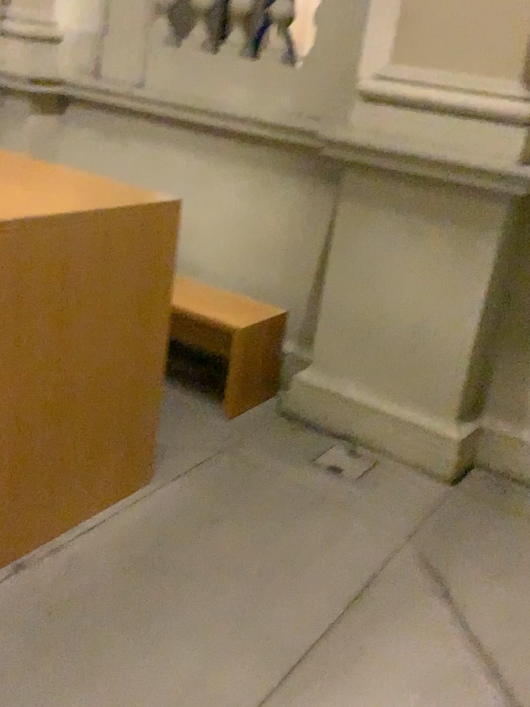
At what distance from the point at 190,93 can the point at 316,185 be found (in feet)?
3.20

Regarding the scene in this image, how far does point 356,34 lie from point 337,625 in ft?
8.23

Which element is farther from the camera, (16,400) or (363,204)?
(363,204)

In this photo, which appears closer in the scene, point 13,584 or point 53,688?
point 53,688

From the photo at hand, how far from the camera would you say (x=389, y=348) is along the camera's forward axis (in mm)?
3373

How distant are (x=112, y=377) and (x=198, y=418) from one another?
100 centimetres

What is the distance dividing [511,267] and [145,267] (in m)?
1.53

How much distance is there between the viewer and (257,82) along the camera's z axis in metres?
3.91

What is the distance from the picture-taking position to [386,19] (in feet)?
10.1

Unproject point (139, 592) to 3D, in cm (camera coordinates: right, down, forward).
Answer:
(-38, 72, 242)

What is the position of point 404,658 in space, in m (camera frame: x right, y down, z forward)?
(0.40, 0.88, 2.34)

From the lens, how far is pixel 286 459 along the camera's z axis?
3.33 meters

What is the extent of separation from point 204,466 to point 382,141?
148 centimetres

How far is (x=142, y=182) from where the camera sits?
4207 millimetres

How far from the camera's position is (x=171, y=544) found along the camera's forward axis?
2.67m

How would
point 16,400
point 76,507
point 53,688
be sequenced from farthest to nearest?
1. point 76,507
2. point 16,400
3. point 53,688

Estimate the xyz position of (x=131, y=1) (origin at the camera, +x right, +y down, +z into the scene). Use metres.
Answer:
(-0.73, -1.93, 4.19)

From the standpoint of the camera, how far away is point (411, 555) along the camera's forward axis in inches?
111

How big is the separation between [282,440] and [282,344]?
0.53 meters

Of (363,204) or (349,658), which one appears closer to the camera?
(349,658)

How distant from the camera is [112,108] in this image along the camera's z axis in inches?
162

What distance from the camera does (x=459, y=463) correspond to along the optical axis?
3.33m

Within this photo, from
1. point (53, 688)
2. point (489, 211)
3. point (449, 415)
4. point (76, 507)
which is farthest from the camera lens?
point (449, 415)
